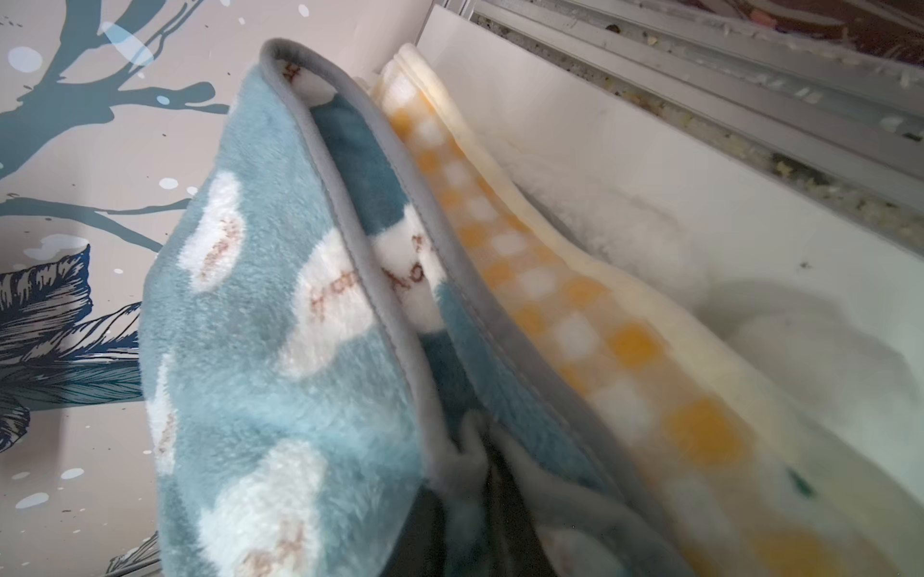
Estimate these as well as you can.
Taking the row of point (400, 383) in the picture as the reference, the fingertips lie below it.
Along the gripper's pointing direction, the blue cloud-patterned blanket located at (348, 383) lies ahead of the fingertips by 1.9 centimetres.
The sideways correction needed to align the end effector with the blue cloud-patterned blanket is 3.9 centimetres left.
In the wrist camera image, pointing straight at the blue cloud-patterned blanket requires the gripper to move up.
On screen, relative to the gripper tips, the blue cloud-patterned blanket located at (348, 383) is higher.
